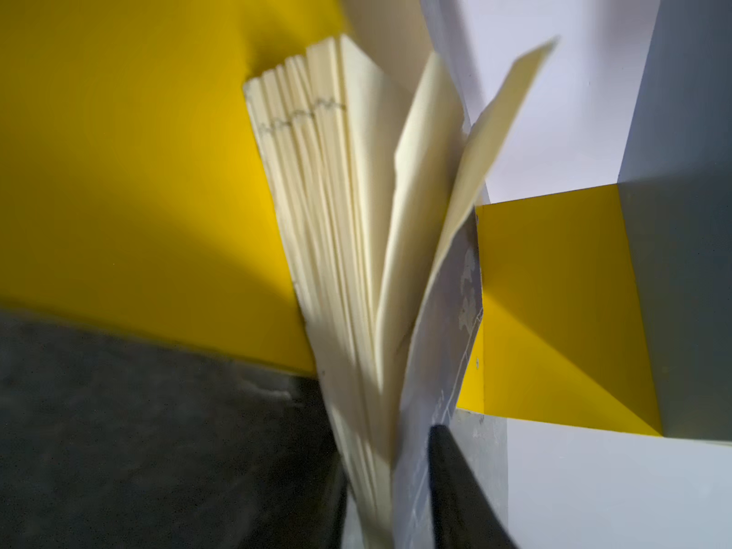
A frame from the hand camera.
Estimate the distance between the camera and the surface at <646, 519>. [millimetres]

428

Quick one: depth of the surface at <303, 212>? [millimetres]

71

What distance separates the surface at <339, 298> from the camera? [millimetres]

71

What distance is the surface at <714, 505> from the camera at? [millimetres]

402

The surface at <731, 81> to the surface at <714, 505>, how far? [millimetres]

577

